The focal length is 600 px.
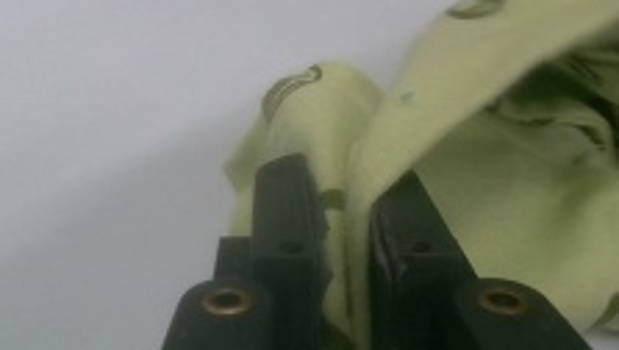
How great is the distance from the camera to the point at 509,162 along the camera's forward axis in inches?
7.55

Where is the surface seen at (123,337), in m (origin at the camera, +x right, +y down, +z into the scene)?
(-0.054, 0.047, 0.172)

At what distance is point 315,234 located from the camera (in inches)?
3.40

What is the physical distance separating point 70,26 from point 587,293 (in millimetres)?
223

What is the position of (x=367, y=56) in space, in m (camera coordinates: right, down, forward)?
(0.028, -0.059, 0.301)

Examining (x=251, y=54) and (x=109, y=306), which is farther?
(x=251, y=54)

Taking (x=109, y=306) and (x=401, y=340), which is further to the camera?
(x=109, y=306)

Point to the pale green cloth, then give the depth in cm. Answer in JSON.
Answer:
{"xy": [573, 156], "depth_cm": 19.4}

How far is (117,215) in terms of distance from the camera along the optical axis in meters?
0.198

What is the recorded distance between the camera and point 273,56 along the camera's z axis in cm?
27.8

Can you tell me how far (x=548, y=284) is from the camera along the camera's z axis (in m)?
0.173

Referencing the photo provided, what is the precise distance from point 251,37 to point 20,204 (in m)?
0.137

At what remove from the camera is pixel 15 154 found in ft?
0.662

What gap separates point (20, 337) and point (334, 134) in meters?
0.110

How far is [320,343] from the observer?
8.5 centimetres

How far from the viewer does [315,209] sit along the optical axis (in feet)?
0.308

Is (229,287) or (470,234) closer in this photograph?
(229,287)
